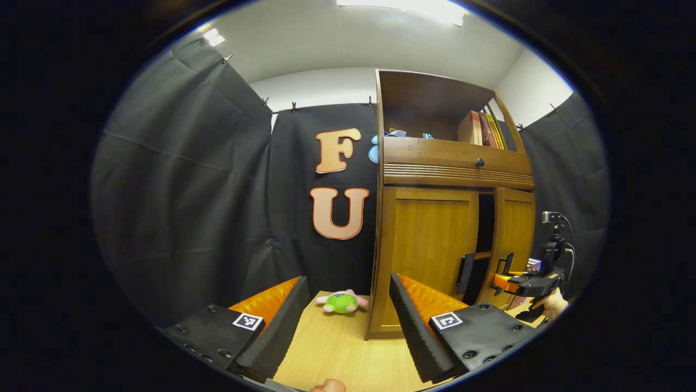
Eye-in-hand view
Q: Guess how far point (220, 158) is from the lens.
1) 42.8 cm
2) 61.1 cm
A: 2)
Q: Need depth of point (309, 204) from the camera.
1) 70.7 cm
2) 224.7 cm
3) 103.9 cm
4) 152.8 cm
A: 3)
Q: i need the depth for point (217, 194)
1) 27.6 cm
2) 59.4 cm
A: 2)
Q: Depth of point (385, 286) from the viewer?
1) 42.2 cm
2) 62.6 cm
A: 1)
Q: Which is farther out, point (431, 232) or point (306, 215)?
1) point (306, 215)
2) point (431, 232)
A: 1)
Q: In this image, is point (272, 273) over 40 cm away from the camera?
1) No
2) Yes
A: 2)
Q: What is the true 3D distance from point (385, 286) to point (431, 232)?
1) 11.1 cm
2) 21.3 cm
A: 2)
